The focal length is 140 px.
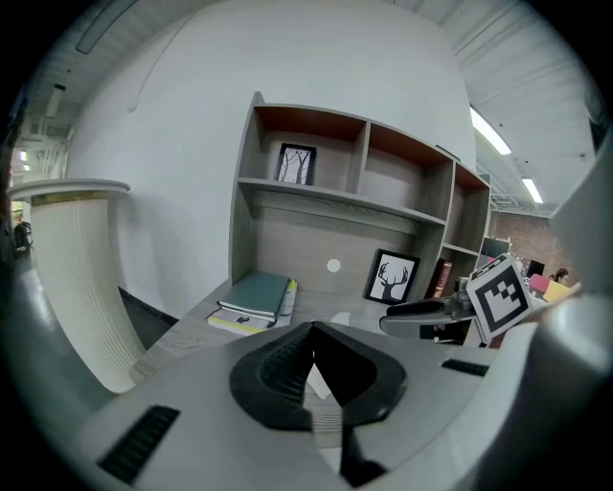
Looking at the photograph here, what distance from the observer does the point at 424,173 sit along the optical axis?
426 millimetres

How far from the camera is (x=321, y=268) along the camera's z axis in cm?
51.2

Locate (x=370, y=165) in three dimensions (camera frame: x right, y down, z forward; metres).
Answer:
(0.206, -0.278, 0.429)

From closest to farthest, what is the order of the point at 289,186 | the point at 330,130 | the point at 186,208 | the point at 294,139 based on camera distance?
the point at 289,186 → the point at 330,130 → the point at 294,139 → the point at 186,208

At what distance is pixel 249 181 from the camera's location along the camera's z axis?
1.062 feet

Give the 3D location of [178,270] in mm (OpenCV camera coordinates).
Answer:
(-594, 107, 524)

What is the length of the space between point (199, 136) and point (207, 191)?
23.6cm

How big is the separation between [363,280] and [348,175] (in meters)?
0.38

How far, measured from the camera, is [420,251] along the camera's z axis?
44.5 cm

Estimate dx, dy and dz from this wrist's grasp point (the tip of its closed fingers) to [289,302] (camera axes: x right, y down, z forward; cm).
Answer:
(-6.5, 10.9, 29.9)

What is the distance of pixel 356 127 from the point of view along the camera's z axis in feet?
1.05

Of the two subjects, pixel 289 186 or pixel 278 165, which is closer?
pixel 289 186

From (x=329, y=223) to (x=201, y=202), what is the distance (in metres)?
0.48

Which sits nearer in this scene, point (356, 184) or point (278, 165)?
point (356, 184)

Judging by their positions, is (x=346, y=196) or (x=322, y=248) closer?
(x=346, y=196)

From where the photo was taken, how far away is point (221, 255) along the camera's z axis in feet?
1.65

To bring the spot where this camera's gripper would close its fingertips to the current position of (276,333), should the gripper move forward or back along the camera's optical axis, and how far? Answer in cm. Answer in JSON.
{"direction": "back", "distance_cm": 2.5}

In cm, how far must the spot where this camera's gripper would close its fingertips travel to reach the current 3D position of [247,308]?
26.9

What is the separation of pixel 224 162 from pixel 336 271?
56.6cm

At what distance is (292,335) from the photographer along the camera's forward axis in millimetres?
83

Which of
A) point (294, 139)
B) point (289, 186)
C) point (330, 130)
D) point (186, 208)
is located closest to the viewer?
point (289, 186)

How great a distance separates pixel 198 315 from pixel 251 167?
421 mm

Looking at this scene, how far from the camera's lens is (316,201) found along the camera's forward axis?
446 mm

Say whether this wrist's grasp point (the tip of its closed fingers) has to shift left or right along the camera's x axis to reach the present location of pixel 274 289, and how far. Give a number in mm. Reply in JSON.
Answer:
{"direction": "left", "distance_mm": 112}

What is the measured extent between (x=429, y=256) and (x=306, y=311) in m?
0.43

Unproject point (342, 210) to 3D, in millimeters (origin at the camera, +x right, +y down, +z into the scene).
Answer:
(108, -120, 453)

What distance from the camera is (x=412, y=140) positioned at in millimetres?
300
